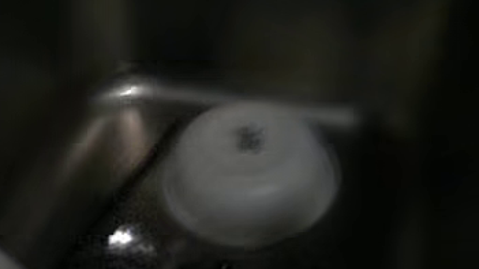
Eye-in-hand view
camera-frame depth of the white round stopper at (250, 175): 44.6 cm
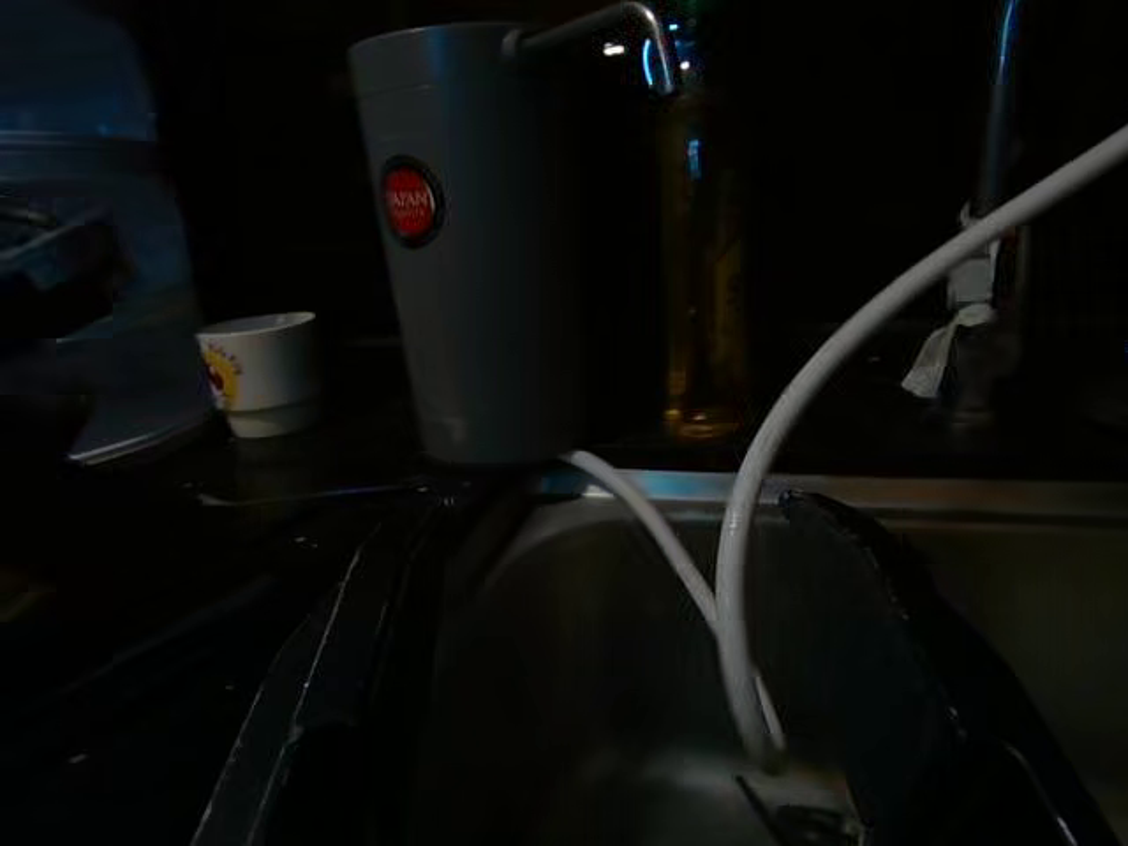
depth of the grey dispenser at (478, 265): 39.3 cm
